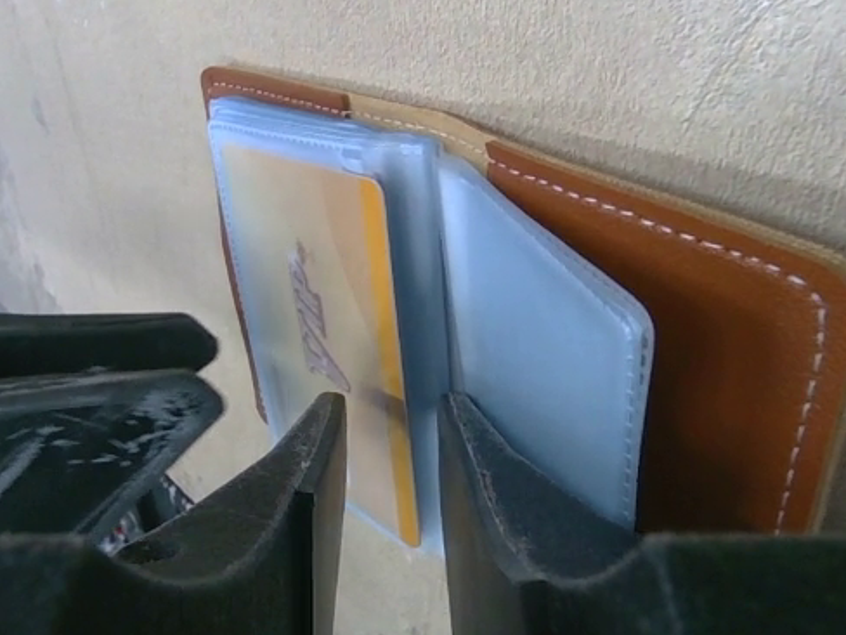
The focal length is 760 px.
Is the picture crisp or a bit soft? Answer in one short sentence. The picture is a bit soft, with fine details slightly blurred.
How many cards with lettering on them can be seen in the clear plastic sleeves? Just one
how far the gold card at (318, 299) from gripper fingers
I need it in mm. Just the number. 28
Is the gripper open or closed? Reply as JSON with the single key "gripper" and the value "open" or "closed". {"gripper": "open"}
